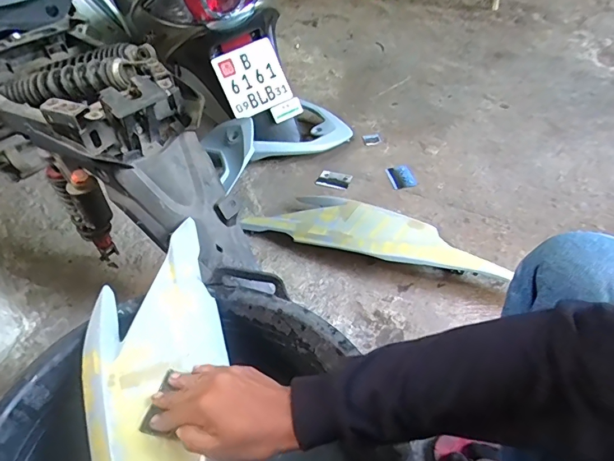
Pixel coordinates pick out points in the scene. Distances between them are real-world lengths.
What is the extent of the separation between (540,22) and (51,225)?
1.94m

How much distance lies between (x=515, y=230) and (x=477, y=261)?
0.22m

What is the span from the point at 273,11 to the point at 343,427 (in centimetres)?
106.3

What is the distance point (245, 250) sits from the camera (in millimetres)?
787

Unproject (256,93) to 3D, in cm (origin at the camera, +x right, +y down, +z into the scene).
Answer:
(-13.7, -36.9, 113.3)

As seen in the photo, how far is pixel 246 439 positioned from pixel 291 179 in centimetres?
82.0

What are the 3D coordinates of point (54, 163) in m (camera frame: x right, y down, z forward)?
(-0.433, -0.115, 0.722)

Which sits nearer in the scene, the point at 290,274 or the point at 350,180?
the point at 290,274

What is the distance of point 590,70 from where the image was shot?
1.49 meters

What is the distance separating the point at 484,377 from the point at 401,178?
0.82 metres

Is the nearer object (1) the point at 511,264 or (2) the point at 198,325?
(2) the point at 198,325

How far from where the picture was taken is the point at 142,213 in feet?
2.20

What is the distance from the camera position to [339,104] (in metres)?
1.35

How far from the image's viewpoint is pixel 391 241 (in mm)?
860

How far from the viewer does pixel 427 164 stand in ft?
3.68

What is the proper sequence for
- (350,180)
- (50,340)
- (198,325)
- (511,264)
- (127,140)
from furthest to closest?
(350,180)
(511,264)
(50,340)
(127,140)
(198,325)

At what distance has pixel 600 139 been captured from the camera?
3.936 feet

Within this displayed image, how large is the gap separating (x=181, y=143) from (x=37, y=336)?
0.50 metres

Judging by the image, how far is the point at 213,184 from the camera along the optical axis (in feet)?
2.41

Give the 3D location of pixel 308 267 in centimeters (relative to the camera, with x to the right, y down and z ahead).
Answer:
(0.4, 8.2, 92.6)

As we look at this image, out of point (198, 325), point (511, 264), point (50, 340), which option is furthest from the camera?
point (511, 264)

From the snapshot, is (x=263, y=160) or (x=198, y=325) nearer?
(x=198, y=325)

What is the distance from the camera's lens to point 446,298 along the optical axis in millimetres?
862
